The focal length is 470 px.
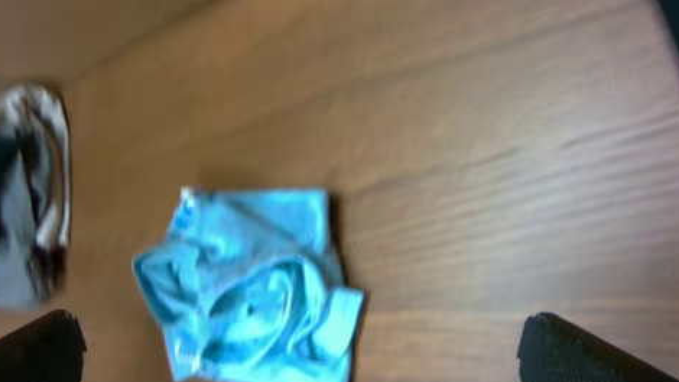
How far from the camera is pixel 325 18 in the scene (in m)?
0.465

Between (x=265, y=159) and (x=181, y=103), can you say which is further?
(x=181, y=103)

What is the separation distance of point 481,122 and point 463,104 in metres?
0.022

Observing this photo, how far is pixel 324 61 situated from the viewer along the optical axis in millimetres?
464

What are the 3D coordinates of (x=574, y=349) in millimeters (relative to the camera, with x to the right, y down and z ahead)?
(39, 26, 82)

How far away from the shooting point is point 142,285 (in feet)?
1.555

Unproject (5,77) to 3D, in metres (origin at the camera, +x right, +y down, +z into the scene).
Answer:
(-0.493, -0.166, 0.639)

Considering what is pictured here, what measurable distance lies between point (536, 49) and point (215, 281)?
33.0cm

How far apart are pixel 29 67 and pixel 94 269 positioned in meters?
0.305

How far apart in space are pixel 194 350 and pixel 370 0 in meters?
0.387

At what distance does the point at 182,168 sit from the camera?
557mm

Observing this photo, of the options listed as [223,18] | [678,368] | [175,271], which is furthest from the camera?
[223,18]

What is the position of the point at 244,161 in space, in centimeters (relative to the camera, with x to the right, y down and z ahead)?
(-10.5, -3.3, 51.0)

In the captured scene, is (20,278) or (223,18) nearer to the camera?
(223,18)

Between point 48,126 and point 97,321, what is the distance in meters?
0.298

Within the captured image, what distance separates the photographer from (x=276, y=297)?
426mm

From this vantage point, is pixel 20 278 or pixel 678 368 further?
pixel 20 278

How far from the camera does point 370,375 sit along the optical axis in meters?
0.432

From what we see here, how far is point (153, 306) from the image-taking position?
1.551ft

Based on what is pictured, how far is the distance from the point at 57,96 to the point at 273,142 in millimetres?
439

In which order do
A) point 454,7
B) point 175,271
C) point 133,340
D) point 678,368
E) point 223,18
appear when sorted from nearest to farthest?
point 678,368 < point 454,7 < point 175,271 < point 223,18 < point 133,340

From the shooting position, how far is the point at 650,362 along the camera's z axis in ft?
1.099

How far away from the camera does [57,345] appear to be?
0.083 m
